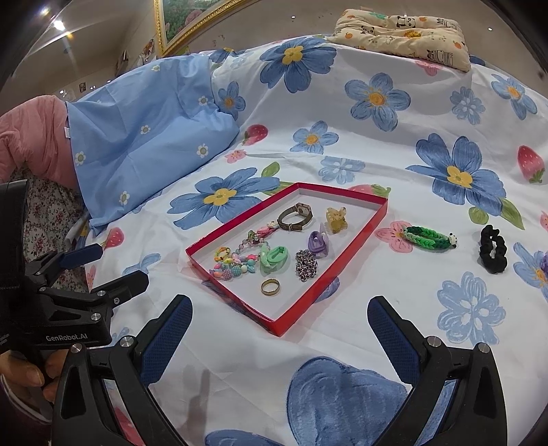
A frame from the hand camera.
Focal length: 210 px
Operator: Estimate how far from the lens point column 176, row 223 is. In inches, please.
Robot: Close to 16.7 in.
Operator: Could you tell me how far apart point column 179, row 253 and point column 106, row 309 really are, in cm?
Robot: Best guess: 26.0 cm.
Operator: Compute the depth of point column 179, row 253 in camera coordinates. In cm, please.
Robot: Somewhere near 34.4 cm.
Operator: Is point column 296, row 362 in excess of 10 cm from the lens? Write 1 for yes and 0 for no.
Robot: 1
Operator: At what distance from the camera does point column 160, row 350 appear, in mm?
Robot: The camera is 69 mm from point column 160, row 350.
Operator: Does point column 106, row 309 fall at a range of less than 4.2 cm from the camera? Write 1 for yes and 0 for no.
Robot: 0
